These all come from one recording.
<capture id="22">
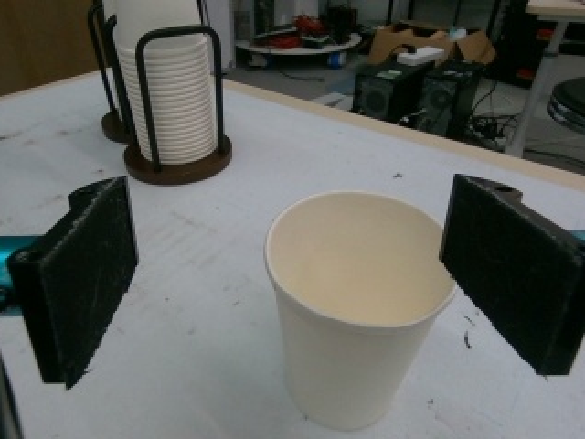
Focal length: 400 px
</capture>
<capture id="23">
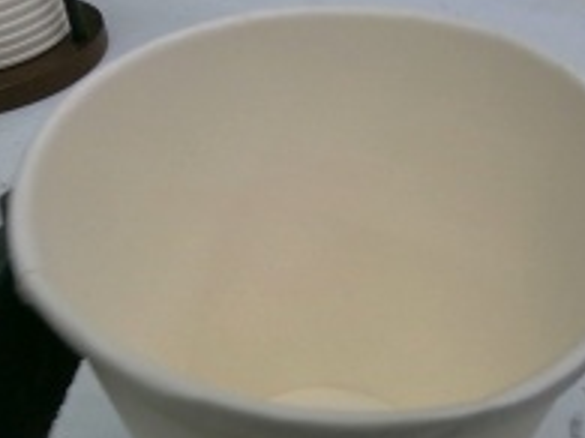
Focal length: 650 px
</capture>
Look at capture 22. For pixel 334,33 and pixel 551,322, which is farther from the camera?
pixel 334,33
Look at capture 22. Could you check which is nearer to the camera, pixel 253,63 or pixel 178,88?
pixel 178,88
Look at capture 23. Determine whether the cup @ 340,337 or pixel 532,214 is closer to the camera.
pixel 532,214
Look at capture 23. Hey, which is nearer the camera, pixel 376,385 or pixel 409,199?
pixel 409,199
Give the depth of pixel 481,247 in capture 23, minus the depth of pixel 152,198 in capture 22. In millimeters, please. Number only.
-235
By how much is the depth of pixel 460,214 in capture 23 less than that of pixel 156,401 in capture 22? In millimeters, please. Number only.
90
